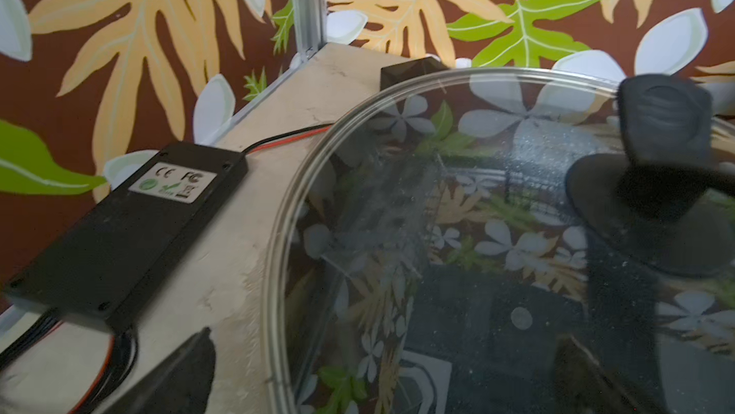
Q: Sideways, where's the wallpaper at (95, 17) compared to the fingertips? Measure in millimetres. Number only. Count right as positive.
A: -217
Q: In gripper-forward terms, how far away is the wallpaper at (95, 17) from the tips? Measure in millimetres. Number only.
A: 209
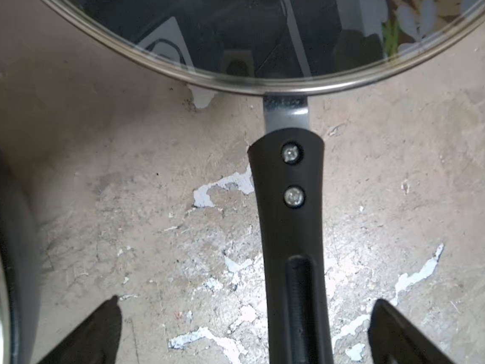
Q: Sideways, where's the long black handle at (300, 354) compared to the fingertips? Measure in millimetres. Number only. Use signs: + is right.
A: +22
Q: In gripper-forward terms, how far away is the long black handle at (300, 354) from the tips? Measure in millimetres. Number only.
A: 9
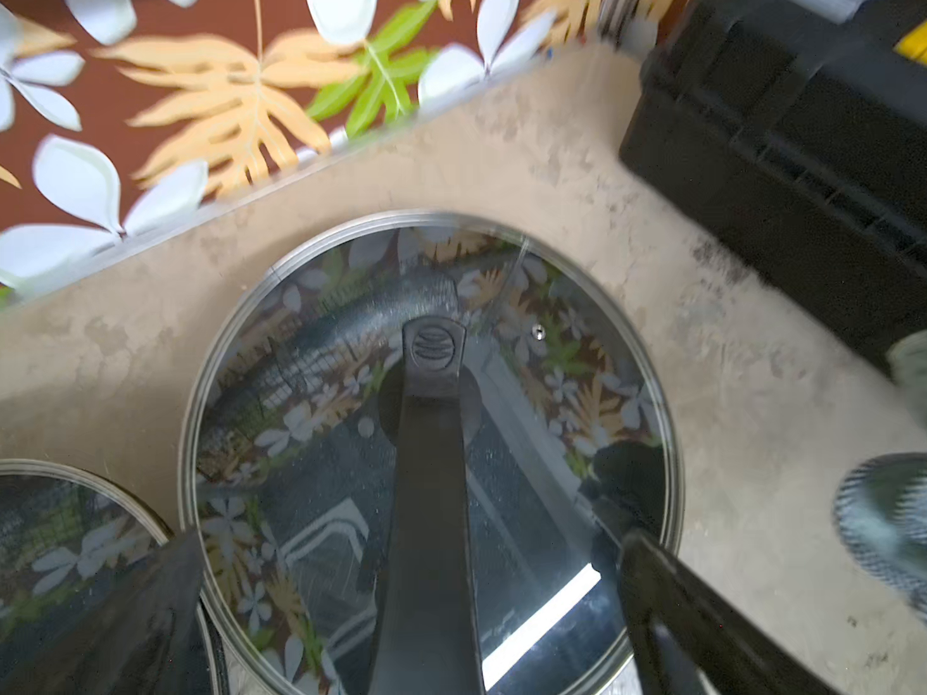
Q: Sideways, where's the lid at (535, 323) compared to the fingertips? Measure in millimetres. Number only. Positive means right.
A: +93
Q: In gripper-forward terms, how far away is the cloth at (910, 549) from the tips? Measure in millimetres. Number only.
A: 49
